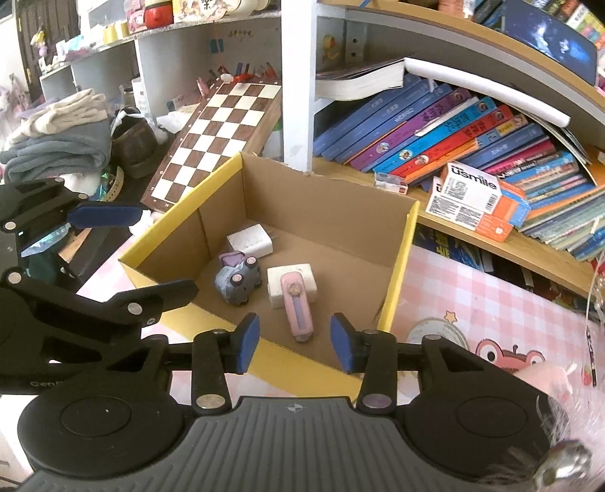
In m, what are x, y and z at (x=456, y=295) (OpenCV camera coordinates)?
(0.228, 0.060, 0.345)

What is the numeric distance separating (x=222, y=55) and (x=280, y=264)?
61.6 cm

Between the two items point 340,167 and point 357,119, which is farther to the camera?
point 340,167

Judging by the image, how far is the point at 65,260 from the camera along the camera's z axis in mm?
362

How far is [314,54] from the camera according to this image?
290 mm

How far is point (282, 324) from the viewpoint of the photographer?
320 millimetres

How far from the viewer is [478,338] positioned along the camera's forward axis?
0.297 m

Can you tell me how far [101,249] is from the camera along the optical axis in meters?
0.376

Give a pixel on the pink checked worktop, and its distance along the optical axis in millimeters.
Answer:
[473,295], 343 millimeters

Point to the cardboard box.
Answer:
(401, 242)

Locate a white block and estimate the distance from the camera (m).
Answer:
(275,289), 0.312 m

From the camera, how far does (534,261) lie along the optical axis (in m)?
0.335

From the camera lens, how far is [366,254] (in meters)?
0.371

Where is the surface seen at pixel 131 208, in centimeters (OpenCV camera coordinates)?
(-11.5, -3.1, 17.4)

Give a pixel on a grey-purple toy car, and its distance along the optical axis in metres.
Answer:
(239,279), 0.303 metres

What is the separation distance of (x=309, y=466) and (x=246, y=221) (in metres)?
0.409

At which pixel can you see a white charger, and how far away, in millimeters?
[252, 238], 370 millimeters

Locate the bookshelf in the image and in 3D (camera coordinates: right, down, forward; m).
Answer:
(416, 212), at (0.128, -0.042, 0.274)

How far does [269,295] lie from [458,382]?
0.279 m

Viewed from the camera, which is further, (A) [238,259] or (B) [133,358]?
(A) [238,259]

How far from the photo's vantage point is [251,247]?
0.361 m

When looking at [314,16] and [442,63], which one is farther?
[442,63]

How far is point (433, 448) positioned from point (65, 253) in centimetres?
53.6
